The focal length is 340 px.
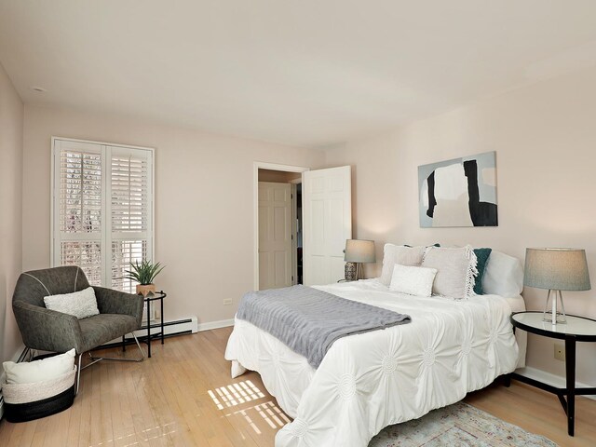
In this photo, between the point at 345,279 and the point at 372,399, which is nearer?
the point at 372,399

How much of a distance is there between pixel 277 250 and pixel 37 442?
4.10 m

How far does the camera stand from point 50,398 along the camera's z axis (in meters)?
2.34

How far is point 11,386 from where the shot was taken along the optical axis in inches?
88.7

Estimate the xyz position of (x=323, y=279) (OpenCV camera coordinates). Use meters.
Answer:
(0.37, 0.82, 4.90)

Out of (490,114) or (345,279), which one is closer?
(490,114)

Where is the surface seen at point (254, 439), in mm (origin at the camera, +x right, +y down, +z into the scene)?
(-267, 1328, 2070)

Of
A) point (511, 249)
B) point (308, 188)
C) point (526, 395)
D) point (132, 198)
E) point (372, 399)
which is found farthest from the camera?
point (308, 188)

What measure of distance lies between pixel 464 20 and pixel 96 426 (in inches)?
137

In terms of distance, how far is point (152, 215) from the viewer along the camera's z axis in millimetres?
3939

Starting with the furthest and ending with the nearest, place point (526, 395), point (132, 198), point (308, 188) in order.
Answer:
point (308, 188) > point (132, 198) > point (526, 395)

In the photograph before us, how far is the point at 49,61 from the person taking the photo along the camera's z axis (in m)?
2.52

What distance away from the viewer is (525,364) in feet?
9.52

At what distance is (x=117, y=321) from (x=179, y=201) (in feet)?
5.30

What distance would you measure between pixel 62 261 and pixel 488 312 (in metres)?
3.97

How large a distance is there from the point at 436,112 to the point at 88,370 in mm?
4286

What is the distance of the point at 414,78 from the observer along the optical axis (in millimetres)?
2836

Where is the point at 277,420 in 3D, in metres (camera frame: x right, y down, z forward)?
(-0.14, 1.33, 2.28)

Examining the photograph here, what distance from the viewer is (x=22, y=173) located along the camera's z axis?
3293 millimetres

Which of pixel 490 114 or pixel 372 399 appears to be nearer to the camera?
pixel 372 399

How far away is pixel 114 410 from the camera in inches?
94.7

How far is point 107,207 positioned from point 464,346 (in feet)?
12.0

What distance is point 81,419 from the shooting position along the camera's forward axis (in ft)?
7.54
